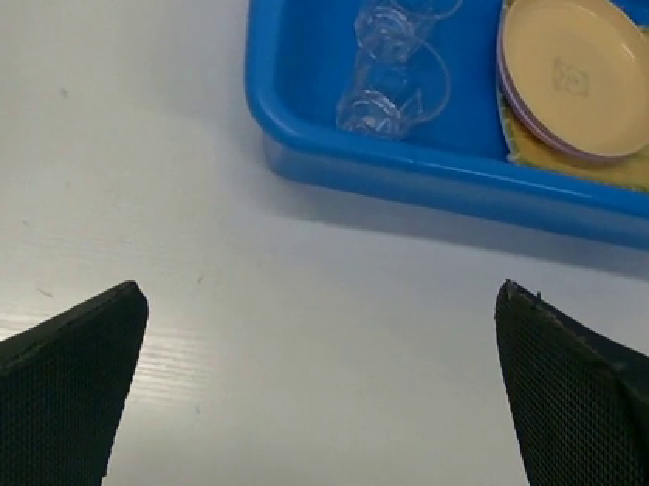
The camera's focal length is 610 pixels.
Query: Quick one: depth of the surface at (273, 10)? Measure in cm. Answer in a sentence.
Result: In camera coordinates, the surface at (273, 10) has a depth of 40.1 cm.
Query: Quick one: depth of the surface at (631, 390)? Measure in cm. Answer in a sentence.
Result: The estimated depth of the surface at (631, 390) from the camera is 8.2 cm.
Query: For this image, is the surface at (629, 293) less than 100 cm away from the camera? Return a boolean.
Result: True
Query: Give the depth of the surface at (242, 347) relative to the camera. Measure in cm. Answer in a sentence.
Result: Looking through the camera, the surface at (242, 347) is about 48.9 cm away.
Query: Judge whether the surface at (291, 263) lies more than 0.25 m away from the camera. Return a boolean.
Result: True
